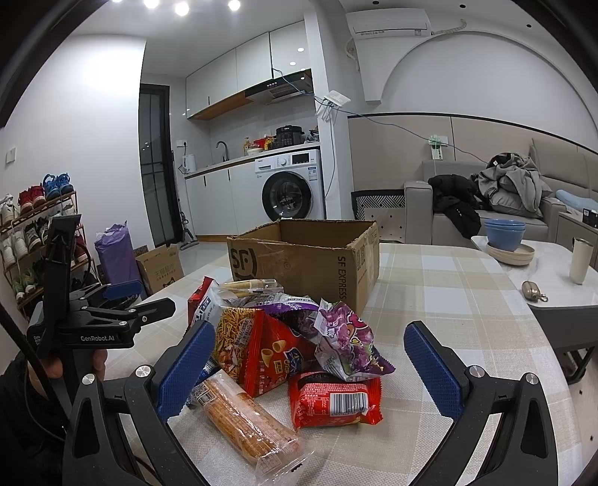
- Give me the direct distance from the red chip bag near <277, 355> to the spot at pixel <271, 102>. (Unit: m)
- Just about 3.26 m.
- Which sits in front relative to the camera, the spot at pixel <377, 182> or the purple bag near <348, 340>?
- Looks like the purple bag near <348, 340>.
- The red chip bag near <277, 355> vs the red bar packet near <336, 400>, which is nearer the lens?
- It's the red bar packet.
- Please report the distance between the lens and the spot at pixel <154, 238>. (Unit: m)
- 2.66 m or so.
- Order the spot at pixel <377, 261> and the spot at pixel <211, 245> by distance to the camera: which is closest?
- Looks like the spot at pixel <377, 261>.
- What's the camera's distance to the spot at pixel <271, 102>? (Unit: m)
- I'd say 2.57 m.
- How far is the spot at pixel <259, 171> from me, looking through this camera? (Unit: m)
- 2.20 m or so.
